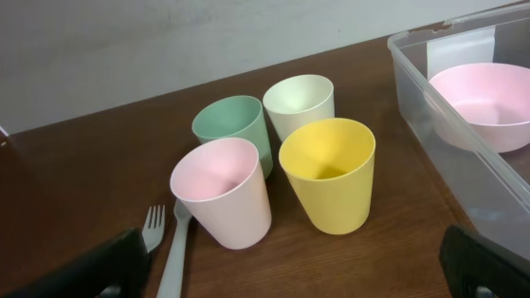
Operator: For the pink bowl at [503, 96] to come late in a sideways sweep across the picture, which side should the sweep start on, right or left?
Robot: Left.
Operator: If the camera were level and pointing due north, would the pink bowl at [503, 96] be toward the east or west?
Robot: East.
